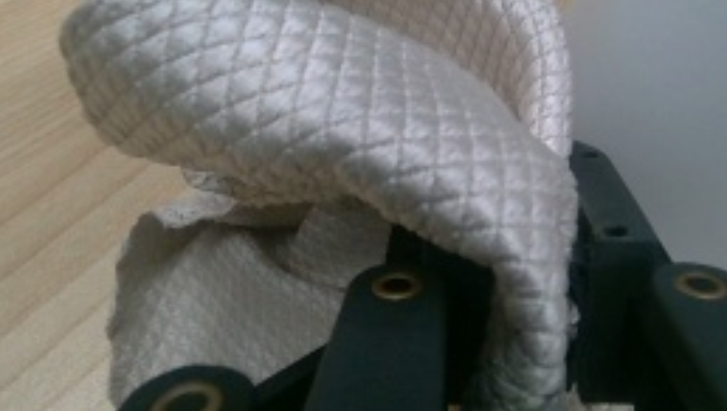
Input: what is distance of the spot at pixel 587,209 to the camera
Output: Maybe 79 millimetres.
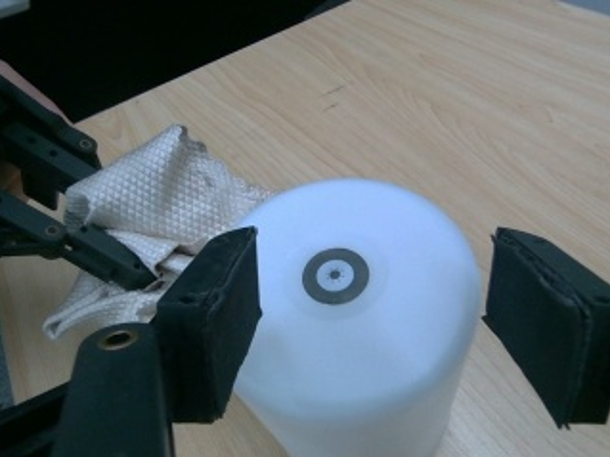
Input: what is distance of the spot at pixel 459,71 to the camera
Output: Maybe 383 millimetres.
